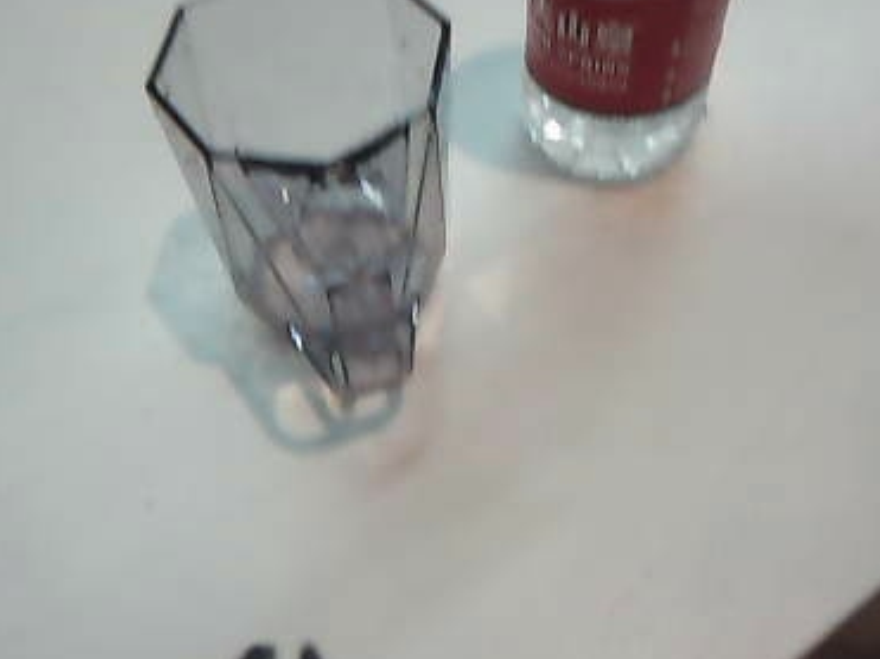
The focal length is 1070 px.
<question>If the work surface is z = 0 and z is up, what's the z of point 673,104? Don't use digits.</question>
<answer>four centimetres</answer>
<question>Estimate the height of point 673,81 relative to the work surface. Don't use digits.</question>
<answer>five centimetres</answer>
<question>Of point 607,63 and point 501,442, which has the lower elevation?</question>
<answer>point 501,442</answer>
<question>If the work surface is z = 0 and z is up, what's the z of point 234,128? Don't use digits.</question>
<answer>six centimetres</answer>
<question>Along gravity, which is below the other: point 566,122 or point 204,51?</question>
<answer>point 566,122</answer>
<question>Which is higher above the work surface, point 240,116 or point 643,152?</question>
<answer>point 240,116</answer>
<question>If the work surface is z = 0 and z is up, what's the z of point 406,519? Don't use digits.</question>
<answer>zero centimetres</answer>
